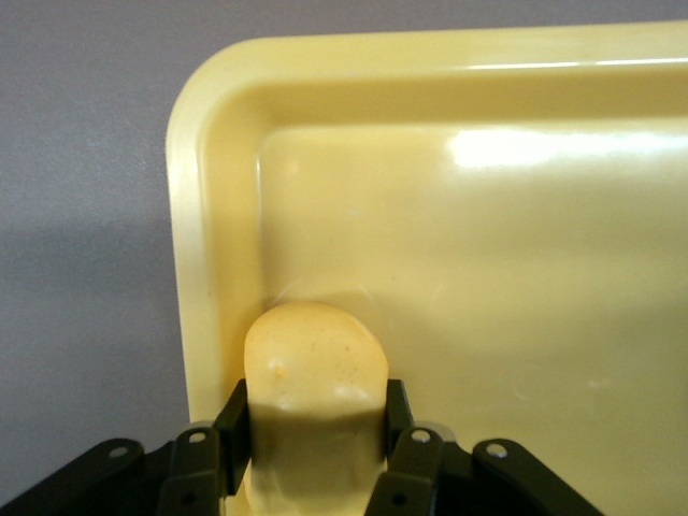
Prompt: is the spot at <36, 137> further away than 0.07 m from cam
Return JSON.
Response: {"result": true}

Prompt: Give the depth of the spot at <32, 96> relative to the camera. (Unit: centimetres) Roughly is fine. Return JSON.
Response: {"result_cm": 18}

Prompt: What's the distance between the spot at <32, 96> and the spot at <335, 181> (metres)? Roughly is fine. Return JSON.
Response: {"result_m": 0.13}

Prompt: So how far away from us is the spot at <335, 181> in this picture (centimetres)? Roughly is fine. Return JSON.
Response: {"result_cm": 18}

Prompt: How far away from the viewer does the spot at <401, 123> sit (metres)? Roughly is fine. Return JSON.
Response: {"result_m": 0.17}

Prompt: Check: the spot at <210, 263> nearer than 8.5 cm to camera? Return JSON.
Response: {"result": false}

